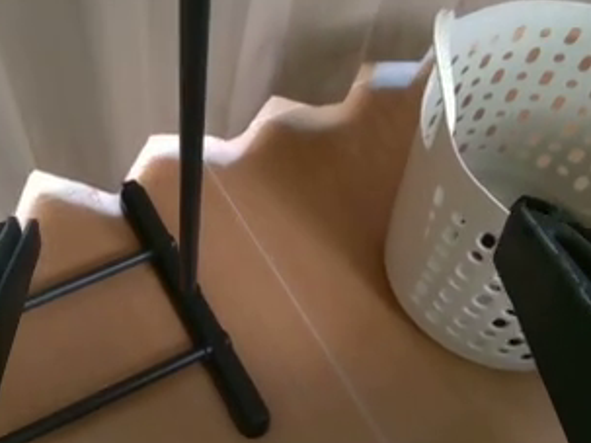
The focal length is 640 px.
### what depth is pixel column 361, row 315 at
91.2 cm

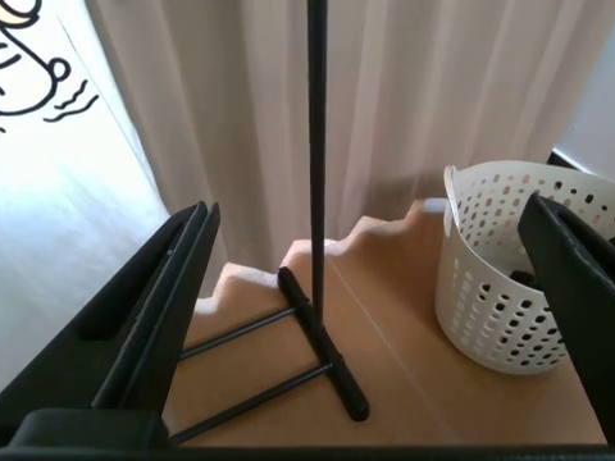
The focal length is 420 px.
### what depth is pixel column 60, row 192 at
49.7 cm

